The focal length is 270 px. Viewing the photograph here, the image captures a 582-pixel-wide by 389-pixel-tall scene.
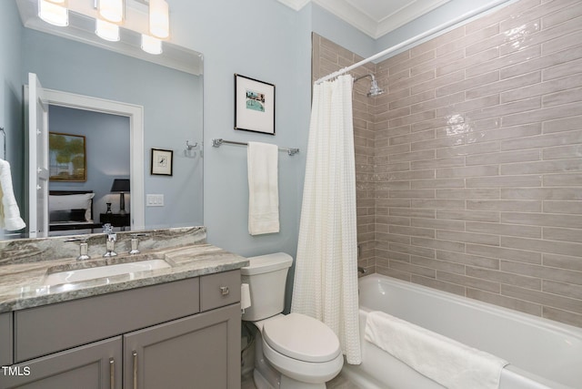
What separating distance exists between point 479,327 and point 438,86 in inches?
70.8

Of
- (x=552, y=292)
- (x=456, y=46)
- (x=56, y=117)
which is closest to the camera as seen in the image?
(x=56, y=117)

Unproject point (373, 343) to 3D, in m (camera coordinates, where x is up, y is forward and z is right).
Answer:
(-0.90, 1.64, 0.50)

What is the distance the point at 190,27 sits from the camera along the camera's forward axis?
1.69m

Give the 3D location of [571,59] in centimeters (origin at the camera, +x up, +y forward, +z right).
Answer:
(79, 159, 164)

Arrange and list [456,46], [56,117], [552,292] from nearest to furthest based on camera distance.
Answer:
1. [56,117]
2. [552,292]
3. [456,46]

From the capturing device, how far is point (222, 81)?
1.82 meters

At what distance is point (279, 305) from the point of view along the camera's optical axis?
1797 millimetres

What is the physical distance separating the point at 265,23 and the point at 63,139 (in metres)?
1.54

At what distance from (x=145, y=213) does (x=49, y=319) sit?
75 cm

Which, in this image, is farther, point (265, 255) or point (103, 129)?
point (265, 255)

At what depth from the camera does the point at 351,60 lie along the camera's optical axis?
2.39m

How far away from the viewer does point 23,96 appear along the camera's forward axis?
123 centimetres

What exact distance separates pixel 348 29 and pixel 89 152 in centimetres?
220

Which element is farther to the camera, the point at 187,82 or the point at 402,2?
the point at 402,2

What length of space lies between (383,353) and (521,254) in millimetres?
1125

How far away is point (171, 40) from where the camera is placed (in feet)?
5.32

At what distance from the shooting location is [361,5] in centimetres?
230

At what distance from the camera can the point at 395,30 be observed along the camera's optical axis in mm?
2498

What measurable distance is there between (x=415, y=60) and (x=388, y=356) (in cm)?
226

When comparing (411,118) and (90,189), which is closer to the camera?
(90,189)

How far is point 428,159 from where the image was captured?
2232 millimetres

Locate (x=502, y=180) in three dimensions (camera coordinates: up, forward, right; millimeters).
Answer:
(93, 1853, 1439)
